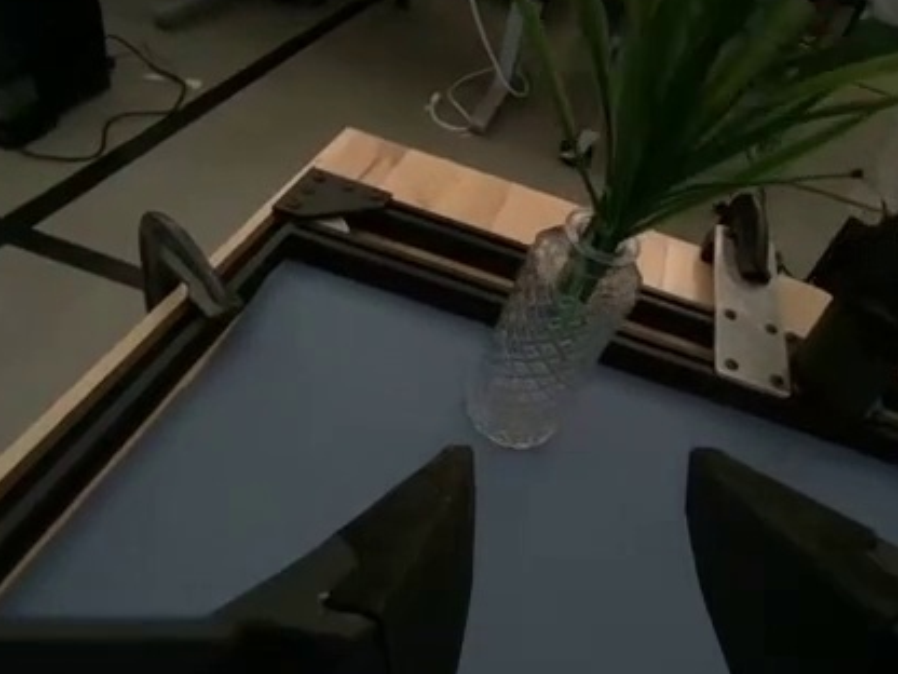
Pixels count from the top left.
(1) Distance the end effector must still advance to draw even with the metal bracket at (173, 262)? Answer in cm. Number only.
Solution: 27.7
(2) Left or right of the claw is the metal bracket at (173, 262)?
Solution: left
